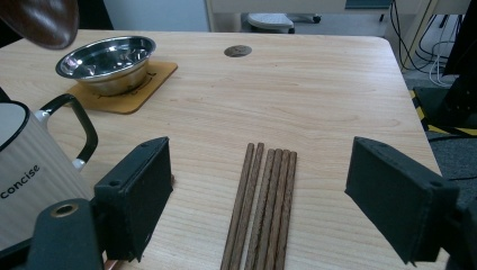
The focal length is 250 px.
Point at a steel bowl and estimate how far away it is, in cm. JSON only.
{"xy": [106, 64], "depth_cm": 38.6}
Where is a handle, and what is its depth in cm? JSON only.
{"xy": [66, 98], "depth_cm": 20.2}
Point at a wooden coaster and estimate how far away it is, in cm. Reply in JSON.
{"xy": [123, 104], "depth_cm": 33.0}
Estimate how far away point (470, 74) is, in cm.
101.6
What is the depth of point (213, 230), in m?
0.193
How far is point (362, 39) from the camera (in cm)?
42.4
